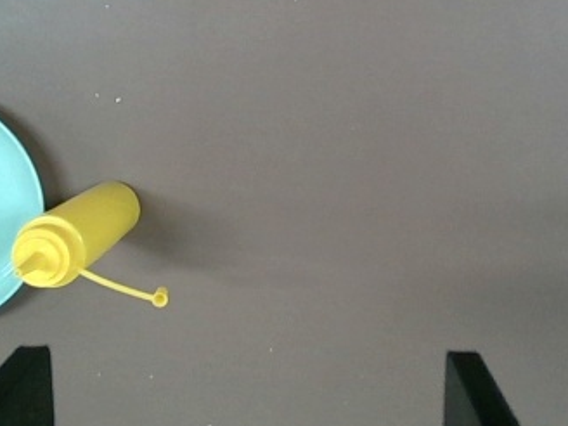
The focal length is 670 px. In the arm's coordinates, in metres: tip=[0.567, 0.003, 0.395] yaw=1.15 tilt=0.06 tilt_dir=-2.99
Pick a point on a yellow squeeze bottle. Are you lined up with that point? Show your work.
Yellow squeeze bottle: pixel (61, 241)
Spot straight below the gripper: (296, 163)
Offset right in the image ≈ -0.143 m
Offset up in the image ≈ -0.029 m
Image right, in the arm's axes = (cos(yaw), sin(yaw)) = (cos(1.15), sin(1.15)) = (0.408, 0.913)
Image up, in the arm's axes = (-sin(yaw), cos(yaw)) = (-0.913, 0.408)
Move = offset right × image right + offset up × image up = -0.143 × (0.408, 0.913) + (-0.029) × (-0.913, 0.408) = (-0.032, -0.142) m
Target = tip + move = (0.567, 0.003) + (-0.032, -0.142) = (0.535, -0.139) m
Length of the move = √((-0.032)² + (-0.142)²) = 0.146 m
Lined up (within 0.02 m)? 0.146 ≥ 0.02, so no
